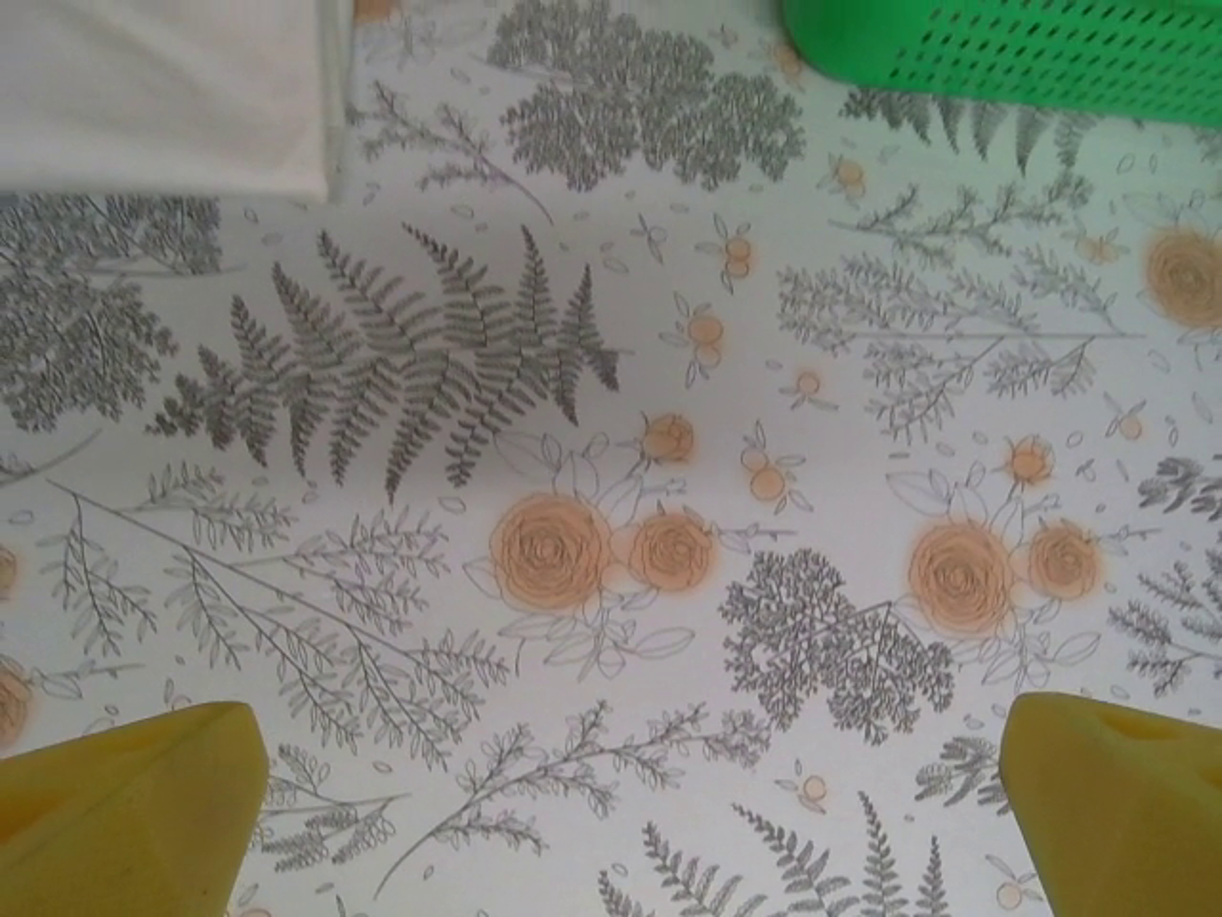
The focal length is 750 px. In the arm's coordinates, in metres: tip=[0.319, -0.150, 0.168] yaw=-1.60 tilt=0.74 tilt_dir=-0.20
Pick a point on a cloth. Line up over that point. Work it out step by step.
Cloth: pixel (167, 96)
Spot straight below the gripper: (557, 695)
Gap right in the picture ~ -0.135 m
Gap up in the picture ~ 0.193 m
Picture right, in the arm's axes = (cos(yaw), sin(yaw)) = (cos(-1.60), sin(-1.60)) = (-0.029, -1.000)
Picture up, in the arm's axes = (-sin(yaw), cos(yaw)) = (1.000, -0.029)
Move = gap right * picture right + gap up * picture up = -0.135 * (-0.029, -1.000) + 0.193 * (1.000, -0.029) = (0.197, 0.129) m
Target = tip + move = (0.319, -0.150) + (0.197, 0.129) = (0.516, -0.021) m
Length of the move = sqrt(0.197**2 + 0.129**2) = 0.235 m
Lined up before the move (within 0.02 m)? 0.235 >= 0.02, so no
